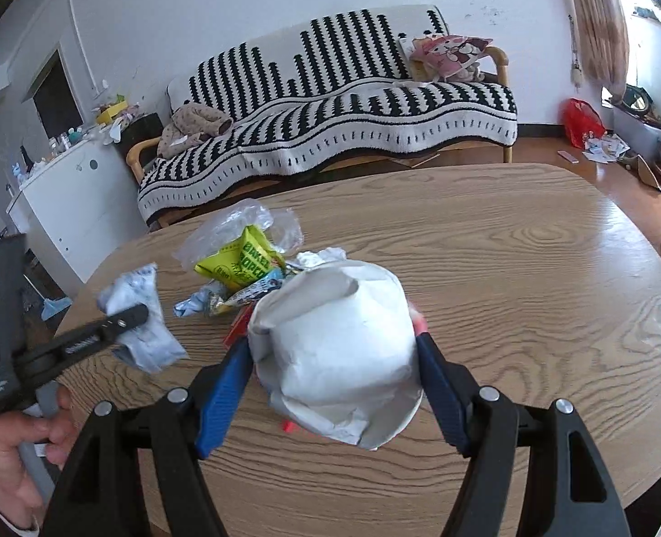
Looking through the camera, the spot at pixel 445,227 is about 13.0 in away.
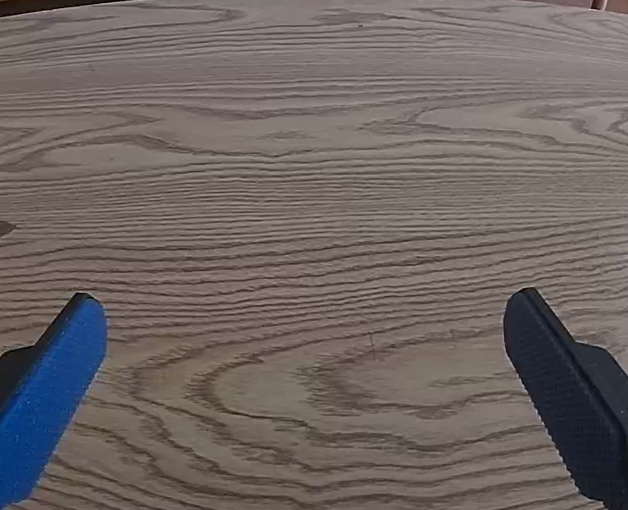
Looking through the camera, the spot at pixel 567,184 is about 11.8 in away.
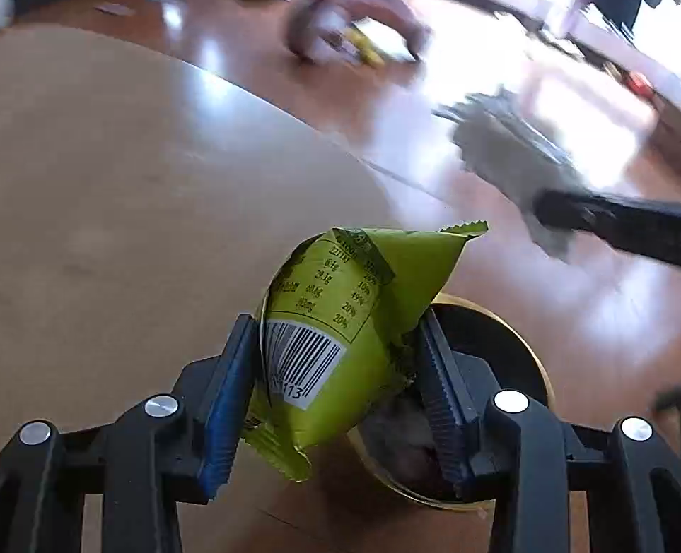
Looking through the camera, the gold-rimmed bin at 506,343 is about 19.4 in away.
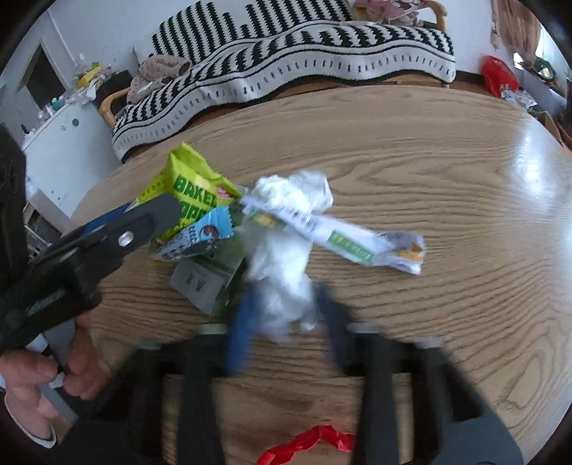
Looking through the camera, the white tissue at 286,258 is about 4.5 in away.
